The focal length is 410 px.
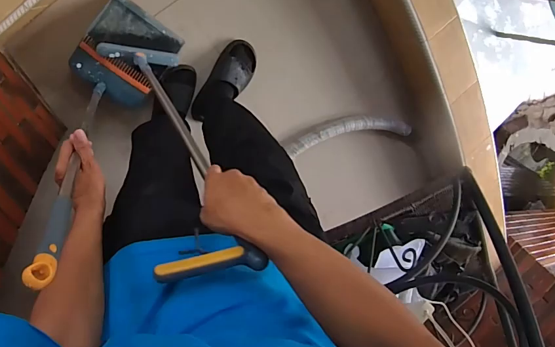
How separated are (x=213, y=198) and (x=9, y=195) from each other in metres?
0.494

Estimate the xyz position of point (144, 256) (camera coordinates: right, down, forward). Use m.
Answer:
(-0.166, 0.111, 0.496)

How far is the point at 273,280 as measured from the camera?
1.587ft

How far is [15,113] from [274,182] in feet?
2.324

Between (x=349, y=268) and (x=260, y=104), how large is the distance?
853 mm

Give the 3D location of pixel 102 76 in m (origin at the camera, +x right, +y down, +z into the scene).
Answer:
(-0.455, -0.249, 0.960)

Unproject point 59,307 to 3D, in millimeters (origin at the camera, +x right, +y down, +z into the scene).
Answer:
(-229, 160, 386)

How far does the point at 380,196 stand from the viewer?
150.8 centimetres

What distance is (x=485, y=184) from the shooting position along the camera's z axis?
1.417 meters

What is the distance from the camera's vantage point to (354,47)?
122.9cm

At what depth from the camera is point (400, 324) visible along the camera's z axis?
14.48 inches

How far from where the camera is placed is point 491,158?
1.382 metres

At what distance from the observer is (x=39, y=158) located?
0.859 m

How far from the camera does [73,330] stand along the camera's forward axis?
379 millimetres

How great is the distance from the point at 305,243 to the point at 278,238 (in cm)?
2.9

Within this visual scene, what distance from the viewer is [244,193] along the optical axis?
1.494 feet
